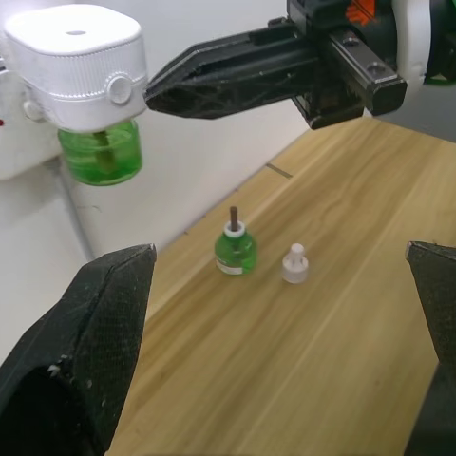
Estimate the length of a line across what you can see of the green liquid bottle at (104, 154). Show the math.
Real span ~ 4.0 cm
Edge pixels: (65, 160), (140, 149)
Span in the image = sqrt((140 - 65)**2 + (160 - 149)**2) = 76 px
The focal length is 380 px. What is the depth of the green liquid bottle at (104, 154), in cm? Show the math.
Distance = focal length * real span / span in the image = 380 * 4.0 / 76 = 20.0 cm
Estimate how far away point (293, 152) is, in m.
0.567
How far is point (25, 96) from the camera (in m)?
0.205
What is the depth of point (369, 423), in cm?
28.8
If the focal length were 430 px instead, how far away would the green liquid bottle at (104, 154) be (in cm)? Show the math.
Distance = focal length * real span / span in the image = 430 * 4.0 / 76 = 22.6 cm
